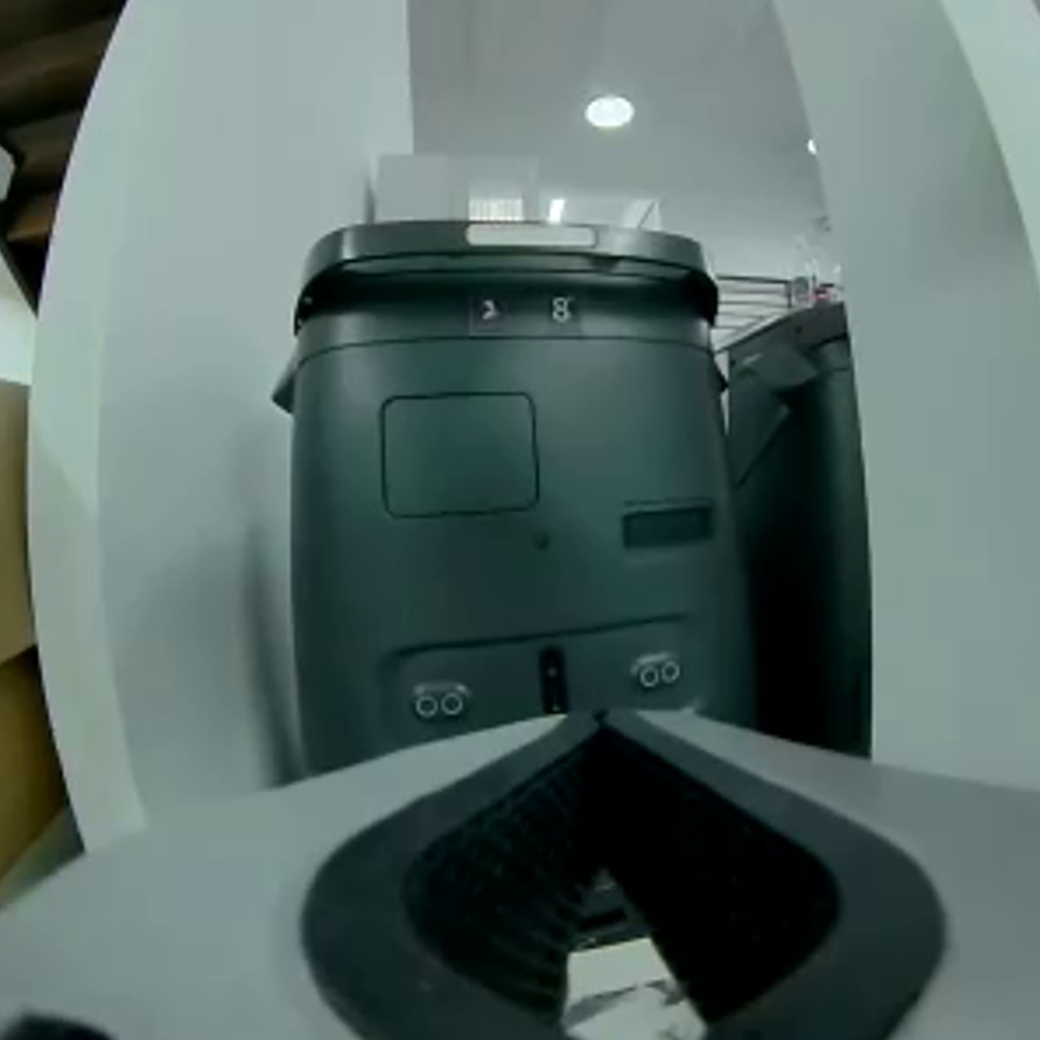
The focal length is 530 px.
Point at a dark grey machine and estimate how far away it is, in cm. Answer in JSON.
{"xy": [498, 498], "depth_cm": 52.9}
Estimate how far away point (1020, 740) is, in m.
0.34
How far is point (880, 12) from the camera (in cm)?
41.1
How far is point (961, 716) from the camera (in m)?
0.41
